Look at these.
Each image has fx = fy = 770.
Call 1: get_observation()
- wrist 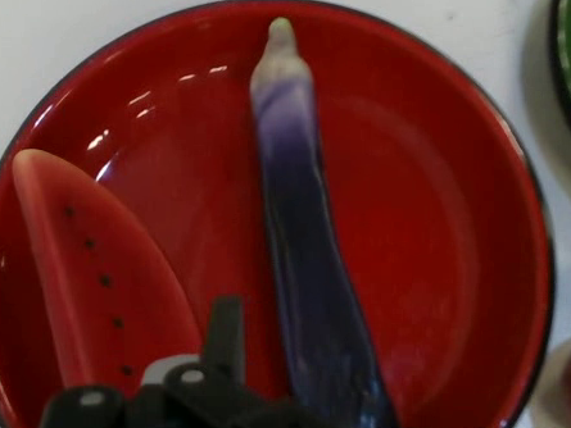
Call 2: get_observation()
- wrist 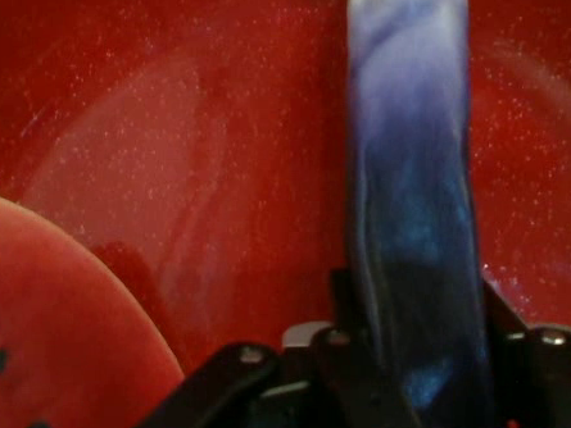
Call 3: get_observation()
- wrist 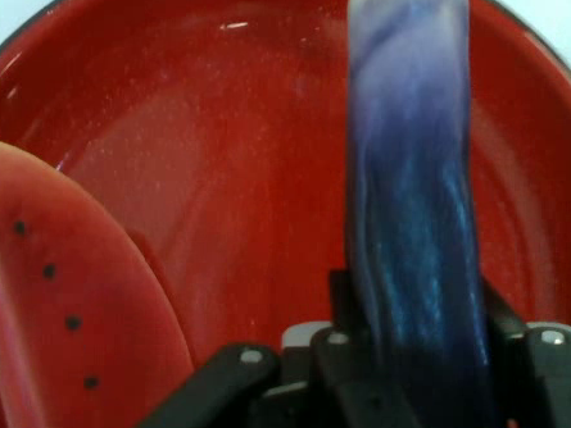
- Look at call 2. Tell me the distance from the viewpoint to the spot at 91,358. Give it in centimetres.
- about 15.8 centimetres
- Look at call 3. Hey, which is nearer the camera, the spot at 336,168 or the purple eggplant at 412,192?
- the purple eggplant at 412,192
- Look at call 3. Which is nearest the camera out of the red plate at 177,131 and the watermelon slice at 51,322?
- the watermelon slice
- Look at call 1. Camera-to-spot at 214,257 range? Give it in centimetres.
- about 36.0 centimetres
